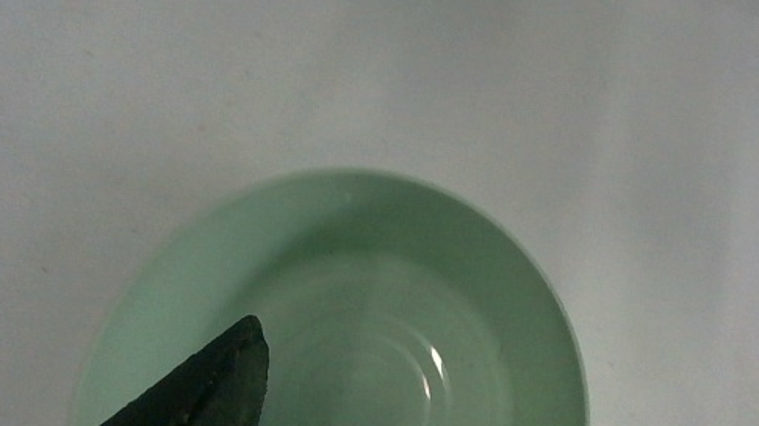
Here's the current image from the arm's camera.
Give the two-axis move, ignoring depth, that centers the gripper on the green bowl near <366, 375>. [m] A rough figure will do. Left by 0.04 metres, then down by 0.07 metres
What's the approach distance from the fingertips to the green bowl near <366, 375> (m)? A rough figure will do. 0.06 metres
